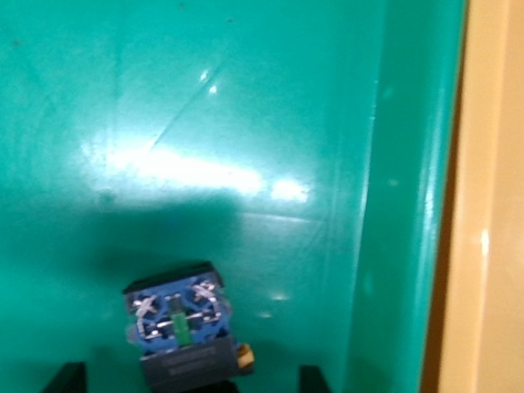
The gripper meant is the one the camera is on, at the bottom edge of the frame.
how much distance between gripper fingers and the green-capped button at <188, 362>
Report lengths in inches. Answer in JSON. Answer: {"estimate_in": 0.8}
